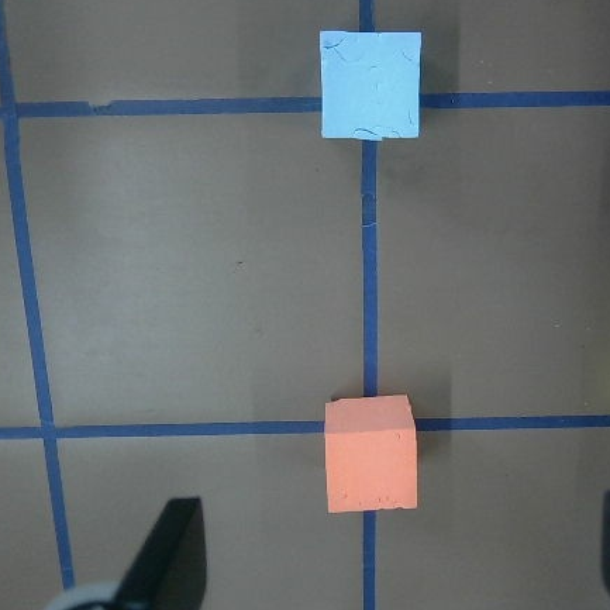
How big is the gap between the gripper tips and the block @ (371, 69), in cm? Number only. 28.6
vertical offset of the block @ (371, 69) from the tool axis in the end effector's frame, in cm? 15.1 up
